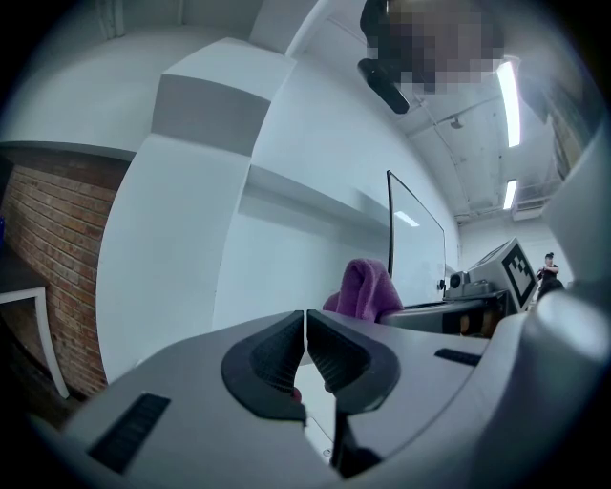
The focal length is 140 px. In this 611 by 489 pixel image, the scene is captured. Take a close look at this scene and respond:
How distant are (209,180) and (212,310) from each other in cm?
39.4

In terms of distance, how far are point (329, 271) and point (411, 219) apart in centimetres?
60.3

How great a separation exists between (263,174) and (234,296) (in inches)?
20.47

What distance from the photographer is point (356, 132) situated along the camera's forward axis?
2.843 ft

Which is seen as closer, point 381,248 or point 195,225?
point 195,225

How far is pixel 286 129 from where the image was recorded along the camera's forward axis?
0.575 meters

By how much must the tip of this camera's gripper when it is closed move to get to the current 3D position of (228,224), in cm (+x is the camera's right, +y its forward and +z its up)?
(-23.7, 29.0, 10.3)

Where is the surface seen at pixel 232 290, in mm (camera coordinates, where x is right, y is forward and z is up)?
(-305, 548, -206)

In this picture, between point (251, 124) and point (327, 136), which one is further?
point (327, 136)

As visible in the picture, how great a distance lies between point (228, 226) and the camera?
0.399 metres

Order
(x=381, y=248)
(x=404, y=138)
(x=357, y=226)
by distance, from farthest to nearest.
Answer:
1. (x=404, y=138)
2. (x=381, y=248)
3. (x=357, y=226)

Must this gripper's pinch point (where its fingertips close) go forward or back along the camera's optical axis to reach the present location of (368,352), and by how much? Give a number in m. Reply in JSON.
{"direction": "back", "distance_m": 0.061}

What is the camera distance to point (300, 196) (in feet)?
2.221

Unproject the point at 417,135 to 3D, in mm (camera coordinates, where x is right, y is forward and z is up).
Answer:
(1593, 1452, 1514)

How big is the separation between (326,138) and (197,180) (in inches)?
26.63

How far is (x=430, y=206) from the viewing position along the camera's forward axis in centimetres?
151.6

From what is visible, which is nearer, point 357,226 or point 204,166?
point 204,166

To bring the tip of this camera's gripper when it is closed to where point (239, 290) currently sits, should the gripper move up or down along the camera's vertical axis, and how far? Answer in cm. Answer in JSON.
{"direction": "down", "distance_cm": 15.5}

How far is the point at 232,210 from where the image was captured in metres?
0.408

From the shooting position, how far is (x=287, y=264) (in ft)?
2.214

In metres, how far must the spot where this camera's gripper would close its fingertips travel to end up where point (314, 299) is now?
0.664

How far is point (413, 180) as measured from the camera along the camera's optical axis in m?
1.316

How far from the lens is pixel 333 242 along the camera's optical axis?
817 mm

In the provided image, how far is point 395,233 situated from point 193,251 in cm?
80.8

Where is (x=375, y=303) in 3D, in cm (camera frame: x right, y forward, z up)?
(7.2, 13.2, -6.3)

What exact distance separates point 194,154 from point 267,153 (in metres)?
0.273

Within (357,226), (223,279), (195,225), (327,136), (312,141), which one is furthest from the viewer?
(357,226)
